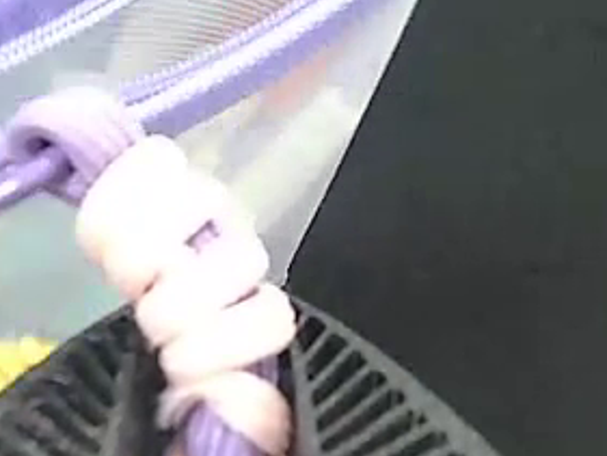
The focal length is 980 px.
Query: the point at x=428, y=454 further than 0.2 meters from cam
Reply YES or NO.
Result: NO
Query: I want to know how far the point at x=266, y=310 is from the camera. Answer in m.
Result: It's 0.118 meters away.
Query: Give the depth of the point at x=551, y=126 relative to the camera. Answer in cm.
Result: Looks like 39.5 centimeters.
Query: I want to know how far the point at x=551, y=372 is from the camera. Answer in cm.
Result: The depth is 37.6 centimeters.
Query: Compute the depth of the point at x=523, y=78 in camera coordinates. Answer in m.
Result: It's 0.396 meters away.
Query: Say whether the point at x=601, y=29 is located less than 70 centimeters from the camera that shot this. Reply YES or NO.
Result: YES
